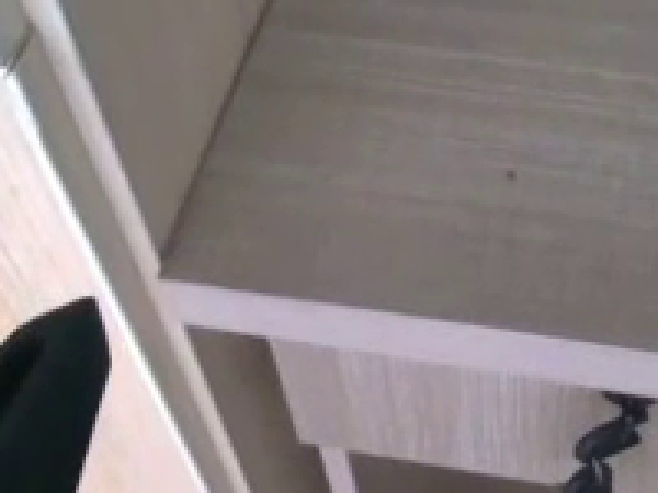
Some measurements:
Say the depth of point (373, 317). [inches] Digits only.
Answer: 13.5
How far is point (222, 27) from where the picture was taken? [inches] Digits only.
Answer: 15.5
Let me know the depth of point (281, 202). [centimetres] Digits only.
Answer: 37.3
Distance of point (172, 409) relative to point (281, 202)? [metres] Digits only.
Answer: 0.096
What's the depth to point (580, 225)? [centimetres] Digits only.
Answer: 35.5
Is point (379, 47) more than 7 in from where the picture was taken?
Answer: Yes.
